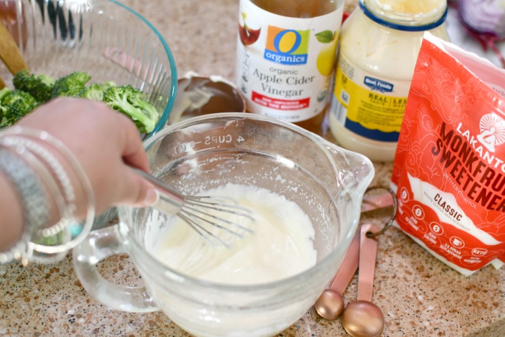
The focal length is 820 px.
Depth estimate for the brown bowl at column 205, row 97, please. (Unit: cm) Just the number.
82.9
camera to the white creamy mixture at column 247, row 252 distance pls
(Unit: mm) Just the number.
672
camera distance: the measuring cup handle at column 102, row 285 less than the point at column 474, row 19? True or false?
true
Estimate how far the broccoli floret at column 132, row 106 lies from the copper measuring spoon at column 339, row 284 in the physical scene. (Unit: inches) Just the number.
9.9
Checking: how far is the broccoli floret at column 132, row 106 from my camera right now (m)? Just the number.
0.765
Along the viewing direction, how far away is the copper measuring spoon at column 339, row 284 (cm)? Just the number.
70.8
